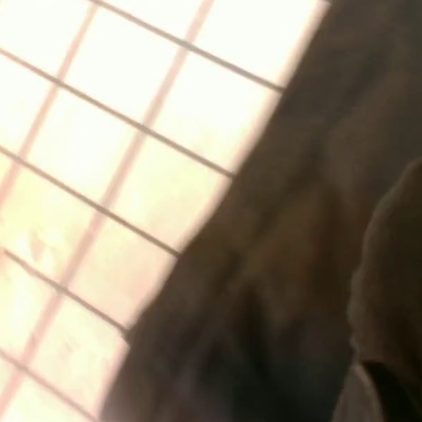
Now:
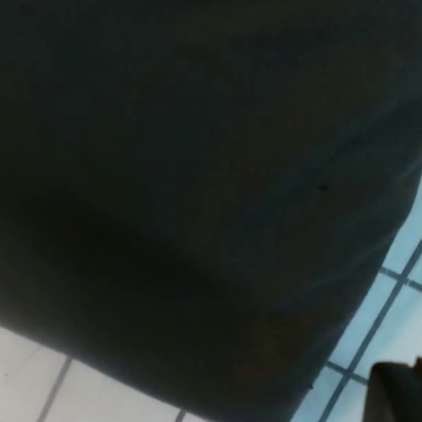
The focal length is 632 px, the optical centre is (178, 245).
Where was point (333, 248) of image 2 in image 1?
out of view
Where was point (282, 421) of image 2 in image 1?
out of view
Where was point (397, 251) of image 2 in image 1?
out of view
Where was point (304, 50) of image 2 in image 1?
out of view
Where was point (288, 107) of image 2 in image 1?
out of view
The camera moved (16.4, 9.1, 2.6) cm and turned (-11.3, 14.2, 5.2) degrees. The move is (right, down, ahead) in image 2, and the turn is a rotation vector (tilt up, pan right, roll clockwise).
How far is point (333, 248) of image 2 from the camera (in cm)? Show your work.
Same point in image 1: out of view, so can't triangulate
Estimated depth ≈ 21.2 cm
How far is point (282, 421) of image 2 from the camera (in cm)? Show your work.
Same point in image 1: out of view, so can't triangulate
Estimated depth ≈ 22.9 cm
